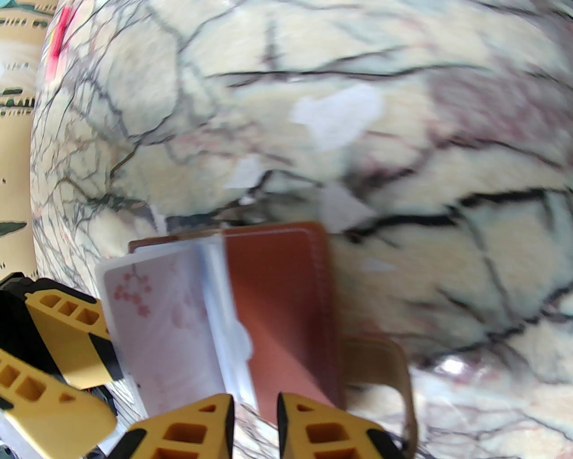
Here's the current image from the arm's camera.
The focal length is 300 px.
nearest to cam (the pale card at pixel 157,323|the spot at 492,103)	spot at 492,103
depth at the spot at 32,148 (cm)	41.5
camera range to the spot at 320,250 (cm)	9.4
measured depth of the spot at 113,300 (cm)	10.0
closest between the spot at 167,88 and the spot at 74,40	spot at 167,88
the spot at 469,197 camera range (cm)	7.9
